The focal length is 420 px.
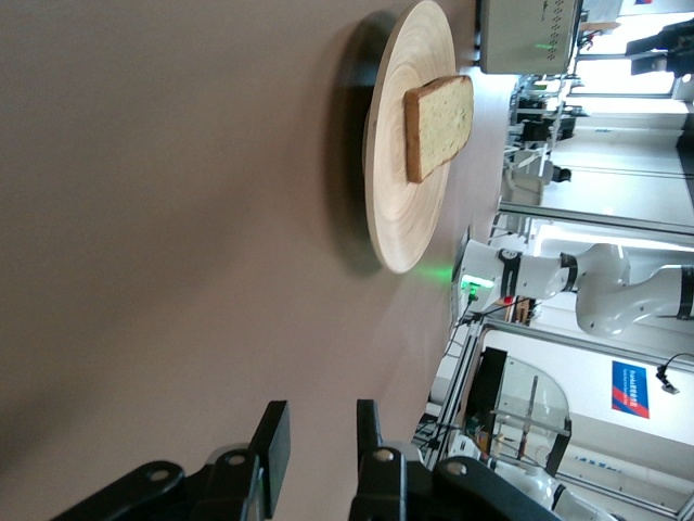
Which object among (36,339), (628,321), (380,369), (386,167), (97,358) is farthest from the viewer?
(628,321)

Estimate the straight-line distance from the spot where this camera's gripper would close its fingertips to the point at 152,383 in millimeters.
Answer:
126

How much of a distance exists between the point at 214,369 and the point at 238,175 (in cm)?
13.1

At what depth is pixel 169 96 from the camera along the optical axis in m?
0.217

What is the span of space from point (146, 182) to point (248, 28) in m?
0.122

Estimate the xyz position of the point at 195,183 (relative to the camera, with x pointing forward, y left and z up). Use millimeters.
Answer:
(242, 89, 47)

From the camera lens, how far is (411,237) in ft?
1.795

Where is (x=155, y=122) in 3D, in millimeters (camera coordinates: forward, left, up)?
(212, 99, 73)

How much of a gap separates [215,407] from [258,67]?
23.2cm

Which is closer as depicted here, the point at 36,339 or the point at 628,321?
the point at 36,339

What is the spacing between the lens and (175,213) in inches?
9.16

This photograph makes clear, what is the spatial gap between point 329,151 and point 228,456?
30.2 centimetres

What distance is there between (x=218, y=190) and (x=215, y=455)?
6.29 inches

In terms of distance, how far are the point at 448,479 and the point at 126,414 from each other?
0.624 ft

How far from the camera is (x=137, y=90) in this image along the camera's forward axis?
200 millimetres

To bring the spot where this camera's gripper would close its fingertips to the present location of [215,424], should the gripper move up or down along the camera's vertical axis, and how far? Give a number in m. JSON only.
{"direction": "down", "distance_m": 0.050}

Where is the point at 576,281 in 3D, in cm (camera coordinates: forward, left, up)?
(102.1, -55.2, -4.0)

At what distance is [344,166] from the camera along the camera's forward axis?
1.337 feet

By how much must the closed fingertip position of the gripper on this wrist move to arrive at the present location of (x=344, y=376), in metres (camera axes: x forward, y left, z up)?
(0.337, -0.003, -0.070)

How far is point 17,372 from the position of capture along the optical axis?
173 mm

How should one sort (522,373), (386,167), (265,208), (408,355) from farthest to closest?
(522,373), (408,355), (386,167), (265,208)

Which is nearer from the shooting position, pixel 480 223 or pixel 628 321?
pixel 628 321

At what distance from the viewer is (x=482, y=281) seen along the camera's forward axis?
3.483ft

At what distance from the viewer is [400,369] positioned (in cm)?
73.5

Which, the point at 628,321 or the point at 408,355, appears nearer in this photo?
the point at 408,355

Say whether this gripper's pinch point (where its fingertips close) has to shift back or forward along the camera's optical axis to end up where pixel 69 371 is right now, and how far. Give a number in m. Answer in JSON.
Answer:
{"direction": "forward", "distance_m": 0.028}

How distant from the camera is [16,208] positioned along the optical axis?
16.2 cm
